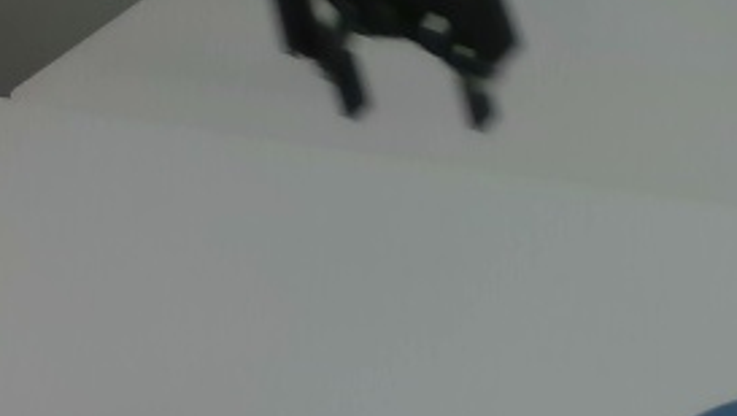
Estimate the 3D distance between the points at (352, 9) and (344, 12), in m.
0.006
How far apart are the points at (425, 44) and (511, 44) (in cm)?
4.8
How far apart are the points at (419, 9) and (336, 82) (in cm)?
9.4
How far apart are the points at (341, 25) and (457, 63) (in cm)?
7.3
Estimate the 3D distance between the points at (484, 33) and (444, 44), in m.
0.029
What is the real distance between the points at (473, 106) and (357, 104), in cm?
9.3
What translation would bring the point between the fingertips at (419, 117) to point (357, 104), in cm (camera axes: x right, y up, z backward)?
-3.9, 1.0, -1.7
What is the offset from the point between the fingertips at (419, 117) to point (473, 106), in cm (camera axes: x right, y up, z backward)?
3.3, 0.3, 4.2
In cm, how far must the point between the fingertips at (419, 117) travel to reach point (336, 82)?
5.4
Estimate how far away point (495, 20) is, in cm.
90.3
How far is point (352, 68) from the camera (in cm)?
98.7
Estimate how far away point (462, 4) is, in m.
0.888
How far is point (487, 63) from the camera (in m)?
0.906
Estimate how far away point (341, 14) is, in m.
0.928
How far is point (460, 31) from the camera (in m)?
0.929
